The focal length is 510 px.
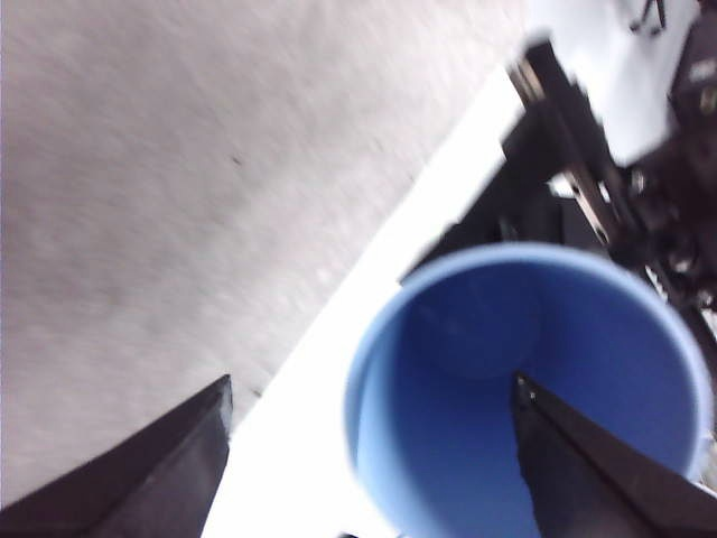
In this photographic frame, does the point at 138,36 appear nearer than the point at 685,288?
No

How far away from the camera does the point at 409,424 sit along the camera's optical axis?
189mm

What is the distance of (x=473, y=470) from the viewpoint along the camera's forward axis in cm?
18.4

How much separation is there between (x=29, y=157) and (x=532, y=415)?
0.288m

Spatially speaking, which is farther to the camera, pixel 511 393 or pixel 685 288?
pixel 685 288

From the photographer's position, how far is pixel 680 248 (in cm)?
19.8

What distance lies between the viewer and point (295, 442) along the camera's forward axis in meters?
0.366

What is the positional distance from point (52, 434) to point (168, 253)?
116 millimetres

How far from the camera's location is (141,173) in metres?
0.313

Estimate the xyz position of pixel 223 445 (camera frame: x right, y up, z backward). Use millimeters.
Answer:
(-33, -39, -113)

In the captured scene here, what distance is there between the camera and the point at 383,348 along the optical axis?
18.0 cm

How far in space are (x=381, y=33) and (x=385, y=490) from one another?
0.432 meters

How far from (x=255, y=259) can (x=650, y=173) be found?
0.252 meters

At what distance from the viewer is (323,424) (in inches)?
15.11

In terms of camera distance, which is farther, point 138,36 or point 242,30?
point 242,30

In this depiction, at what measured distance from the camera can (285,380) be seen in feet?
1.198

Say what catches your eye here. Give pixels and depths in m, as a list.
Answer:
- cup (459, 392): 0.239 m

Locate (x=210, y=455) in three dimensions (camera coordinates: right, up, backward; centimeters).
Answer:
(-3.4, -3.9, -10.6)
